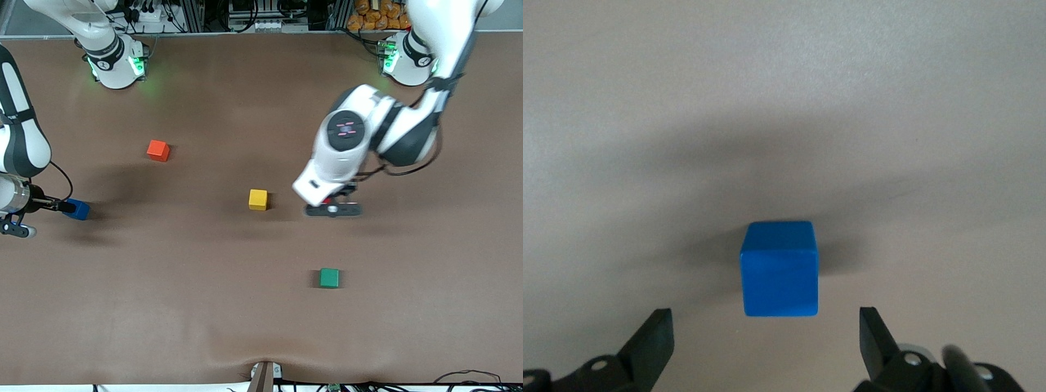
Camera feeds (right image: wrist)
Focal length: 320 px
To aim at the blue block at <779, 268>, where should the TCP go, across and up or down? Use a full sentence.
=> In its own frame, the gripper should go toward the blue block at <779, 268> by 0.3 in right and 0.4 in up.
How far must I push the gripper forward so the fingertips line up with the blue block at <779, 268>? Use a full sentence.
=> In the gripper's forward direction, the gap from the tips to the blue block at <779, 268> measures 1.4 in.
